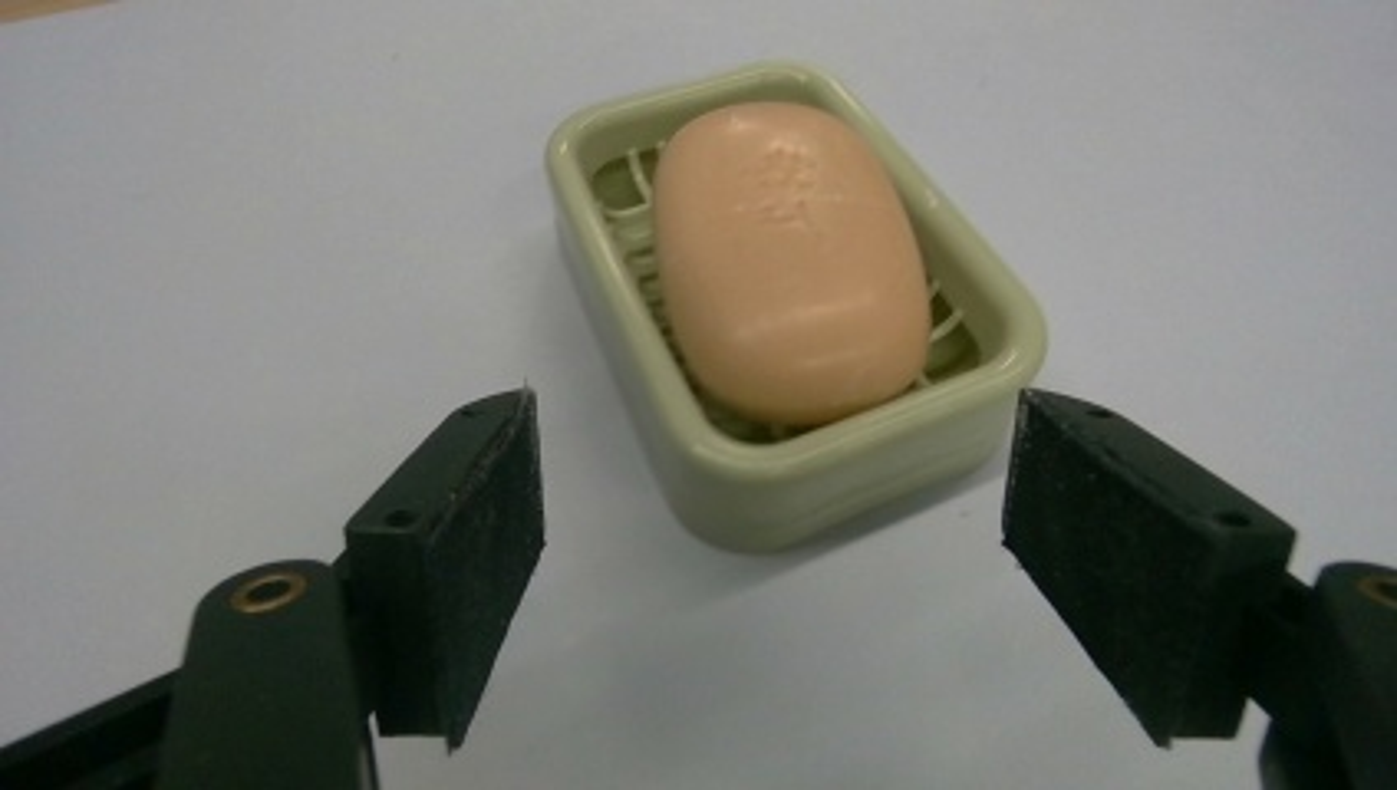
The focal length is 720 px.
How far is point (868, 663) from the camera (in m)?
0.142
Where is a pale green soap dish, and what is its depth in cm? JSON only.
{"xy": [762, 485], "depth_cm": 13.4}
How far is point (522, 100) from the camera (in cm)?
24.8
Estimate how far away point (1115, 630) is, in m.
0.079
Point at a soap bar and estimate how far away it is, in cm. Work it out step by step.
Location: (792, 274)
Edges: (663, 299), (909, 224)
Apparent span = √((909 - 663)² + (299 - 224)²) = 257 px
True span ≈ 5.6 cm
Distance from the camera = focal length × true span / apparent span = 720 × 5.6 / 257 = 15.7 cm
